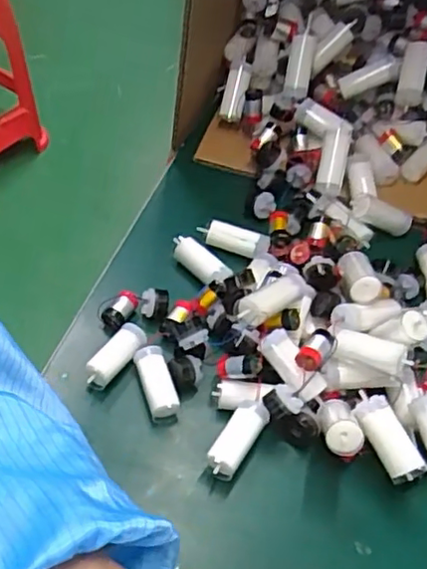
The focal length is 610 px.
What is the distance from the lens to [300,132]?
1.876 feet

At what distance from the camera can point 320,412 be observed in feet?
1.316

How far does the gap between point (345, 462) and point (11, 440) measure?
227 mm

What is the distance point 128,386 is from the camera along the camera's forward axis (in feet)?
1.362

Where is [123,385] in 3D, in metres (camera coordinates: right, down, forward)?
(-0.063, 0.072, 0.415)

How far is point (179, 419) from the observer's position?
0.407 m

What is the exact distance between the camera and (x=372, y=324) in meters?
0.424

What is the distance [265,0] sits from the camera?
601 mm

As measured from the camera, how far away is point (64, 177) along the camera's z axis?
1.673 meters

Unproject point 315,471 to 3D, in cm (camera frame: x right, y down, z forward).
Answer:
(6.4, 12.4, 40.0)

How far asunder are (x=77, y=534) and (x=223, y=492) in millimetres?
187

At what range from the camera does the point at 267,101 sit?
60.8 centimetres

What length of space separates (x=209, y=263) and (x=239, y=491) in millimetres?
176

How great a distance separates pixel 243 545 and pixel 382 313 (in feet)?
0.585

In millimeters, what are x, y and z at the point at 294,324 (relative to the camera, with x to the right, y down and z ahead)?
(51, 30, 424)

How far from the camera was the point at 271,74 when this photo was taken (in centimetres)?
59.3

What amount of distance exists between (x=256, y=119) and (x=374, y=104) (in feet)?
0.344
